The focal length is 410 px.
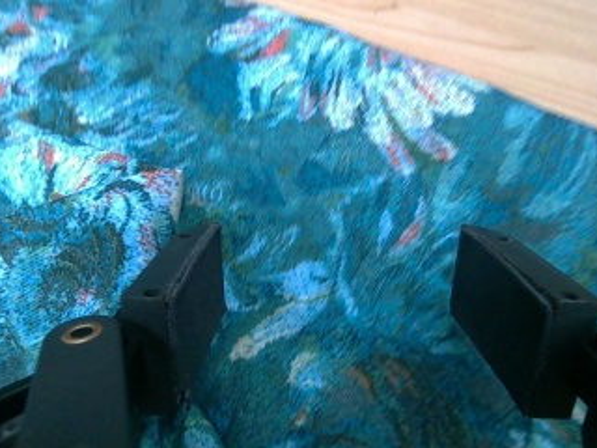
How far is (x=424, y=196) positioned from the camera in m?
0.133

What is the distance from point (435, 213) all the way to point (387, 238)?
0.018 metres

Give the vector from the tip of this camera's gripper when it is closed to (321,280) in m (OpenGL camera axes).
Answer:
(-0.003, -0.011, -0.009)

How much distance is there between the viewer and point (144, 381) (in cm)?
7.1

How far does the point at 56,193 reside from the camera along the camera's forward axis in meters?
0.128

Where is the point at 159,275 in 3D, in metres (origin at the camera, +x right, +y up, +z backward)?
(-0.026, -0.010, -0.076)

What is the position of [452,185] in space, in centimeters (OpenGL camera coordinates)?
(5.1, 1.3, -13.3)

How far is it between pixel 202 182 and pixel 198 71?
47mm

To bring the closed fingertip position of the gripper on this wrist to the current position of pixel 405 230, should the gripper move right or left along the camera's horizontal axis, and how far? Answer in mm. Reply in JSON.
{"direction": "right", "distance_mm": 24}

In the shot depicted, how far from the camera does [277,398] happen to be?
105 millimetres

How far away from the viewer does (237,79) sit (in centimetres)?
15.4

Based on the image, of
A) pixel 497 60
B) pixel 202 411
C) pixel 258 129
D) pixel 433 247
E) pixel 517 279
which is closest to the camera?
pixel 517 279

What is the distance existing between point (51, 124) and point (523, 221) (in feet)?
0.544

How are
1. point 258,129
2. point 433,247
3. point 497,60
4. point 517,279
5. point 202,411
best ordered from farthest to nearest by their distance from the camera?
point 497,60 > point 258,129 > point 433,247 > point 202,411 > point 517,279

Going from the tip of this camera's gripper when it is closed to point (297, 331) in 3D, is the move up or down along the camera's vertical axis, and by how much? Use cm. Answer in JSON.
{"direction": "down", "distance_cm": 2.4}

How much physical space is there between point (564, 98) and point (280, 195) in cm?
12.6

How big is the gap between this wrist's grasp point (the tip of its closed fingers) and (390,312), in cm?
2.6

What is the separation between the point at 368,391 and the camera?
107mm

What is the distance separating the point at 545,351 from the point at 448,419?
0.046 meters

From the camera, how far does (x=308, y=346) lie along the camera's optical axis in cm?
11.2

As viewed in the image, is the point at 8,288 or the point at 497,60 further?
the point at 497,60

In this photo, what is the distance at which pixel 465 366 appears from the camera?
4.33 inches

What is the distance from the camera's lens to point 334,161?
0.142 meters

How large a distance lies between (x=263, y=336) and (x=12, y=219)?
3.29 inches

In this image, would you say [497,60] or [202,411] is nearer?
[202,411]

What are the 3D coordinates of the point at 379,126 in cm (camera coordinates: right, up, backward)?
(2.9, 3.5, -14.3)

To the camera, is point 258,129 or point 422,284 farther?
point 258,129
